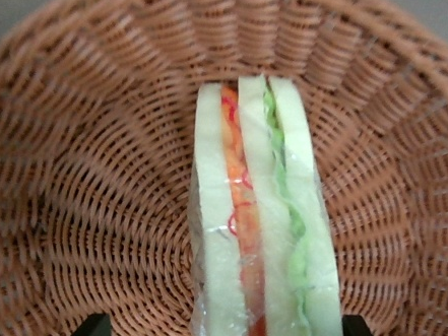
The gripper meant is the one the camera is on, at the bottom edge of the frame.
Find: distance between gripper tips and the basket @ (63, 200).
5in
